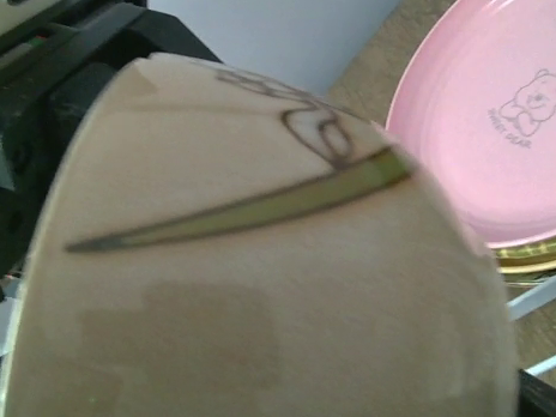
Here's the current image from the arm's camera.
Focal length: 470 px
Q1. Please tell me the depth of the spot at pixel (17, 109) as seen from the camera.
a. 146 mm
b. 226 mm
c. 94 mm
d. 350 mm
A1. c

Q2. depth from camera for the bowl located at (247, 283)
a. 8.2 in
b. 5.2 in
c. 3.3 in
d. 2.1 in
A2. d

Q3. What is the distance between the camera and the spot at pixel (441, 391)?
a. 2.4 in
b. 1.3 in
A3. a

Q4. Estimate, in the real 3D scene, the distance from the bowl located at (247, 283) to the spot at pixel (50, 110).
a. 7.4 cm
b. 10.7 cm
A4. a

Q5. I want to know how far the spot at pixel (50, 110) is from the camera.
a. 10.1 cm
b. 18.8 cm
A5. a

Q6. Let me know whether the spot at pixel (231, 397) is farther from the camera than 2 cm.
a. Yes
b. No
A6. a

